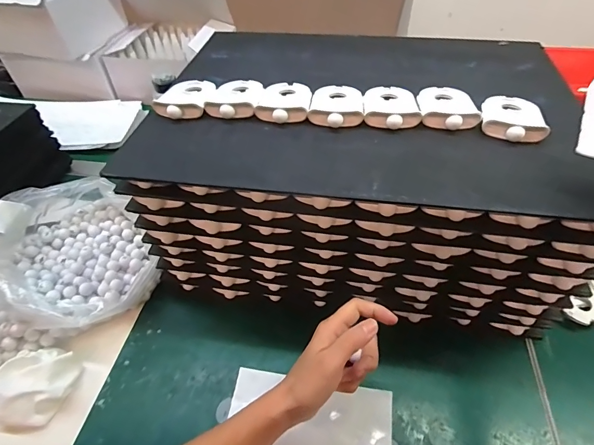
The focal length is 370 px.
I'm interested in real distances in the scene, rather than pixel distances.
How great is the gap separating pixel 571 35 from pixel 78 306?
1.449 metres

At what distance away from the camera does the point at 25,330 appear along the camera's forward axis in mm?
435

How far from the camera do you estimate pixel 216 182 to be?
344mm

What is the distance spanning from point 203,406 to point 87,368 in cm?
14.5

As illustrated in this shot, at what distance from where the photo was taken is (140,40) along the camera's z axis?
862mm

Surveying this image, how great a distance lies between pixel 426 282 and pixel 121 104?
2.498 ft

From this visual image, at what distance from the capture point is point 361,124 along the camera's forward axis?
407 mm

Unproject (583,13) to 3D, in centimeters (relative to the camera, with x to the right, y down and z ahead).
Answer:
(83.9, -61.4, 109.8)

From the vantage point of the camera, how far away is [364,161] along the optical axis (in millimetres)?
361

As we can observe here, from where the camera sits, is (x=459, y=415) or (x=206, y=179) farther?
(x=459, y=415)

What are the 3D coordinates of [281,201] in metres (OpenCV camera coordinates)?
(-0.015, -0.020, 0.367)

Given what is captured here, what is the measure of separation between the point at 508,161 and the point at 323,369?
261 millimetres

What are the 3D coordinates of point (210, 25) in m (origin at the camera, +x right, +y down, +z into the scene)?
(-0.198, -0.454, 0.862)

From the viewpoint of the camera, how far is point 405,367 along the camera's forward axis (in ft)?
1.460

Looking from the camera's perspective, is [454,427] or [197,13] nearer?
[454,427]

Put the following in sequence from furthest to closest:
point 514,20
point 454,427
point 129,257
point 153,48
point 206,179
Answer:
point 514,20, point 153,48, point 129,257, point 454,427, point 206,179

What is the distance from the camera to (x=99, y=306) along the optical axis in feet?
1.448

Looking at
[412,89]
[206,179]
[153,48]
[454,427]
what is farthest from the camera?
[153,48]

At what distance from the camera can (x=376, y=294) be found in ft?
1.448

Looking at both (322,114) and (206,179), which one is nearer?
(206,179)

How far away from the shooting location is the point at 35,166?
0.645m

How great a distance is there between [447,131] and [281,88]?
198 mm

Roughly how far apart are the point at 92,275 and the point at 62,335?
83mm
